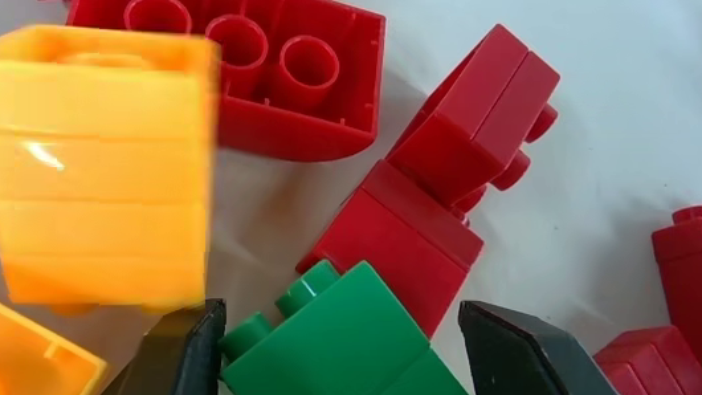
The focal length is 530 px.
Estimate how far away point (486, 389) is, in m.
0.095
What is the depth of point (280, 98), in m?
0.108
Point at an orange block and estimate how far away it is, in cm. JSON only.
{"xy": [92, 121], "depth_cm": 7.5}
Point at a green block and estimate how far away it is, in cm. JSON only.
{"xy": [345, 386], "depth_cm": 8.6}
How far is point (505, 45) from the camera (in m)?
0.112
